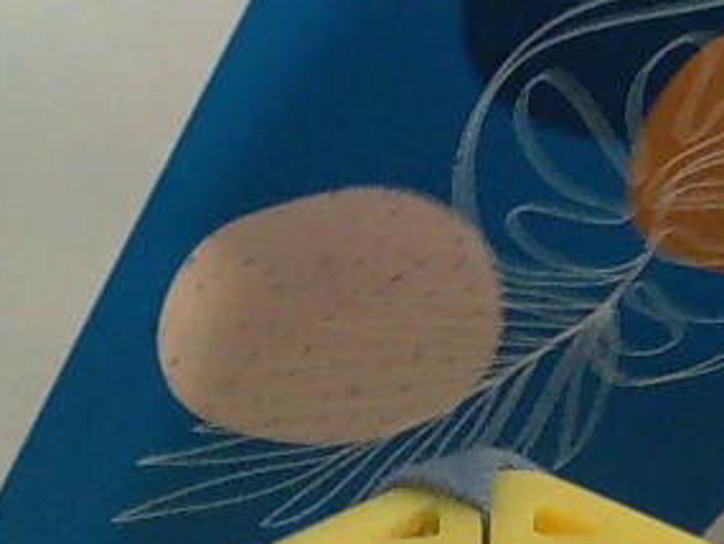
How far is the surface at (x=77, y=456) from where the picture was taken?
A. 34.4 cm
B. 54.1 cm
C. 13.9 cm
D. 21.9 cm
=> B.
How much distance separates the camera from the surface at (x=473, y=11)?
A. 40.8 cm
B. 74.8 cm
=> A.
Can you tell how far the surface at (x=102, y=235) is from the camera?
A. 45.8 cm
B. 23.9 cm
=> A.
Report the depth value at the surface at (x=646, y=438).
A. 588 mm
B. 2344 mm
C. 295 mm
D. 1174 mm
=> A.
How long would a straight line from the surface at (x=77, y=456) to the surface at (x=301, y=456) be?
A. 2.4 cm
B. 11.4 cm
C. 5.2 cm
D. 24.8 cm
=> B.
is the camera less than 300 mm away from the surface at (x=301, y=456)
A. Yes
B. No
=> B.
